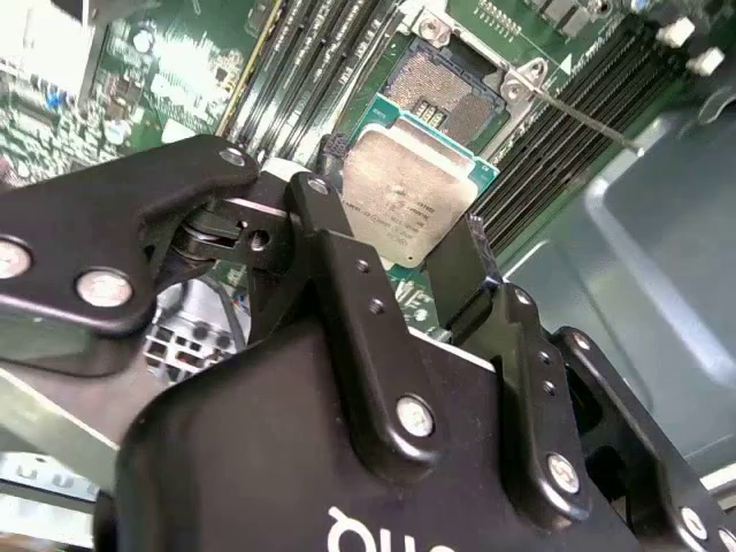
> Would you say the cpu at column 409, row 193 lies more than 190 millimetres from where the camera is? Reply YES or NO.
NO
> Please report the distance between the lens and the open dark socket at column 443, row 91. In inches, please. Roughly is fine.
Close to 8 inches.
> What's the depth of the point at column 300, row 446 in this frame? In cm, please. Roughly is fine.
Maybe 6 centimetres.
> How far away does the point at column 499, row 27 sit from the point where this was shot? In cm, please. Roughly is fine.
Roughly 19 centimetres from the viewpoint.
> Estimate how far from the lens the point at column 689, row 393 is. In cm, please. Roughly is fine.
Somewhere near 15 centimetres.
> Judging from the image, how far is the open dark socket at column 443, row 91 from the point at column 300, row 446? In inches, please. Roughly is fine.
It comes to 7 inches.
